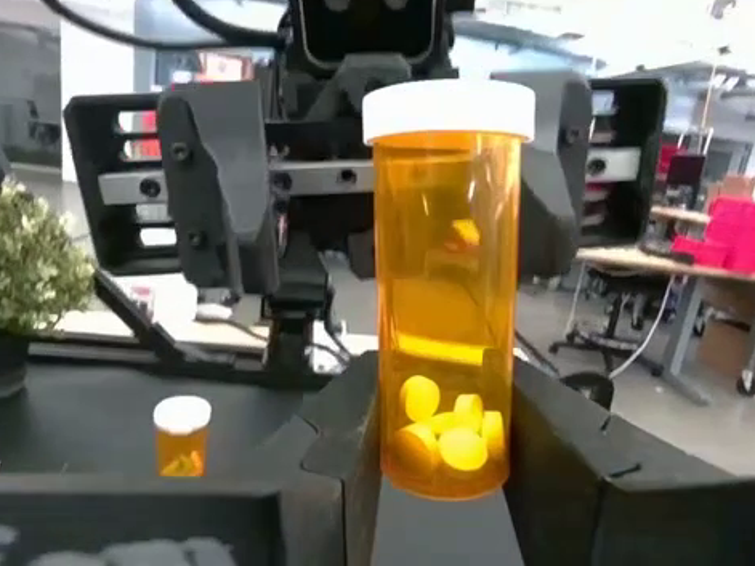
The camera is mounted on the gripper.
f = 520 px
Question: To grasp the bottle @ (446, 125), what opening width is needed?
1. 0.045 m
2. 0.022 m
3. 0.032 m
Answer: 2.

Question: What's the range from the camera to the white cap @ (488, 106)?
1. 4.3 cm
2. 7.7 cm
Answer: 2.

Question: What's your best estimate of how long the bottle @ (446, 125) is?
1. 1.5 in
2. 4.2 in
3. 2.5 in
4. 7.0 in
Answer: 3.

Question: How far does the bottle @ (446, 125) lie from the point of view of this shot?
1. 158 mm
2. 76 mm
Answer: 2.

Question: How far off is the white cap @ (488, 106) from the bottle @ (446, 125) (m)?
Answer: 0.007 m

